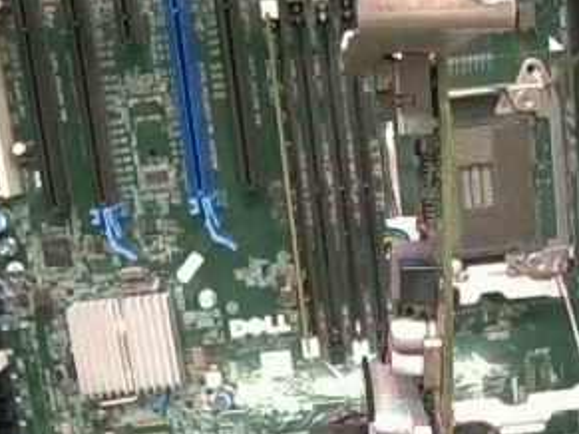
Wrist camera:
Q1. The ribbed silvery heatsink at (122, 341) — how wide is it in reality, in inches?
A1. Maybe 1.8 in.

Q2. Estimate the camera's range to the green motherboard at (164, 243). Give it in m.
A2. The camera is 0.336 m from the green motherboard at (164, 243).

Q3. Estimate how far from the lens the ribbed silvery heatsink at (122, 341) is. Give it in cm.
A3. Depth: 33.5 cm.

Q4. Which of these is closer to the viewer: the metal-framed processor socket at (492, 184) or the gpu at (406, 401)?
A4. The gpu, by the look of it.

